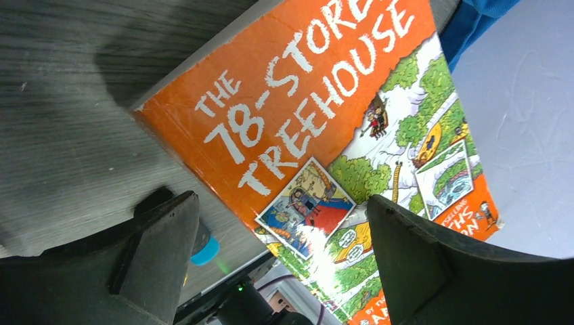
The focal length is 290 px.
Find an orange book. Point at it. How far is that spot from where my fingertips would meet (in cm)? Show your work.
Where the fingertips would meet: at (281, 199), depth ~ 14.9 cm
Orange book: at (307, 114), depth ~ 12.3 cm
Forward = object depth - fingertip depth = 12.3 - 14.9 = -2.6 cm
Right of the fingertips ~ 1.1 cm
Down from the fingertips ~ -3.9 cm
Distance = sqrt(forward**2 + right**2 + down**2) = sqrt((-2.6)**2 + 1.1**2 + (-3.9)**2) = 4.8 cm
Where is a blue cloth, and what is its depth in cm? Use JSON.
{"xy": [457, 38], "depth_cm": 34.9}
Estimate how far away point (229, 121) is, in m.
0.108
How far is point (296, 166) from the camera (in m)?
0.127
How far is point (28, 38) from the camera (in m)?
0.081
